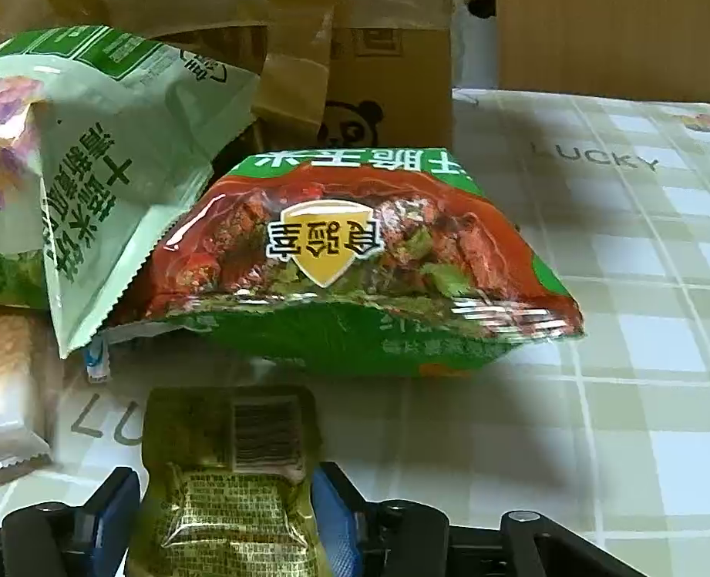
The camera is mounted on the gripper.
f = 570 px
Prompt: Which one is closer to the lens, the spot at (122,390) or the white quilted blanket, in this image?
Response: White quilted blanket not found.

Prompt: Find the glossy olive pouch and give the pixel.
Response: (230,502)

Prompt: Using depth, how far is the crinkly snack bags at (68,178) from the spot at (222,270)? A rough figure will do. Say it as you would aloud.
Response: Fifty-four millimetres.

